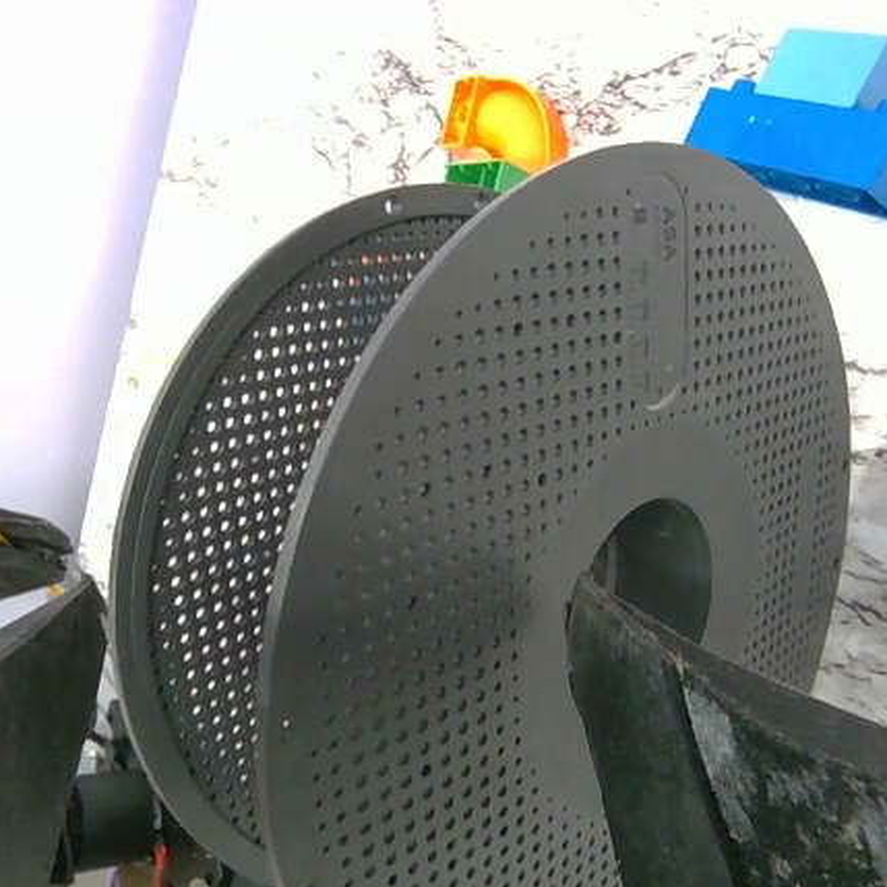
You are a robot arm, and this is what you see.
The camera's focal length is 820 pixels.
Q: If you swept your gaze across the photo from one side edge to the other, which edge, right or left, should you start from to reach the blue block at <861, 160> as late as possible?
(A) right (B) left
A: B
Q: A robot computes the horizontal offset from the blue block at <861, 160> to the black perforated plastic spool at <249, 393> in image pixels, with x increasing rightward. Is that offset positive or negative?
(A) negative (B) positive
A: A
